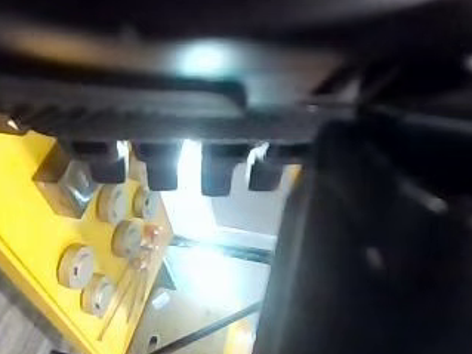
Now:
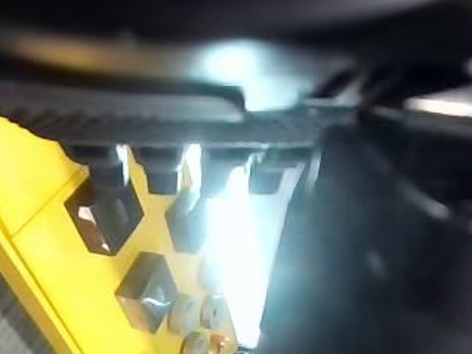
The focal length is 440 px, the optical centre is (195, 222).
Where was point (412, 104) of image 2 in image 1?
moved
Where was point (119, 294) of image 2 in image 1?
[37, 178]
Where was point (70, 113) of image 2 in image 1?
on the gripper
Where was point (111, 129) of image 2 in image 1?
on the gripper
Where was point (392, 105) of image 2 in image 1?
on the gripper
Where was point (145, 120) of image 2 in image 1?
on the gripper
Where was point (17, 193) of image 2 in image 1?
out of view
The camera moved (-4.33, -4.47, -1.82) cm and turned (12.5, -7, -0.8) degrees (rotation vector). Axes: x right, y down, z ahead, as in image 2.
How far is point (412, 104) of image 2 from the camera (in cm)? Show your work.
Match in image 1: it moved, so can't triangulate
Depth by eye ≈ 5.5 cm
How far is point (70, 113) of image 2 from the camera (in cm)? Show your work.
Match in image 1: it moves with the camera, so can't triangulate
Depth by eye ≈ 6.7 cm
